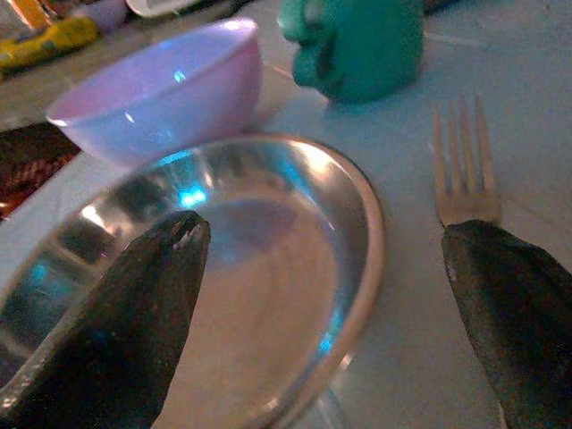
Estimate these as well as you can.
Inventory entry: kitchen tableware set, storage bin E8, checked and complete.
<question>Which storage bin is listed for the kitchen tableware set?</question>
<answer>The tableware set is listed in storage bin E8.</answer>
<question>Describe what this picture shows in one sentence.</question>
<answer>Two dark gripper fingers reach over a pale table with tableware on it, including a shiny metal plate, a fork, a light purple bowl and a green mug.</answer>
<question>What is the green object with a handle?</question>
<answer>It is a mug.</answer>
<question>Estimate depth: the fork at pixel (462, 161). [mm]</question>
<answer>158 mm</answer>
<question>Which one is less deep in the scene, the point at (159, 321) or the point at (553, 192)?</question>
<answer>the point at (159, 321)</answer>
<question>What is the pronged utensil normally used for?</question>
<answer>Picking up and eating food</answer>
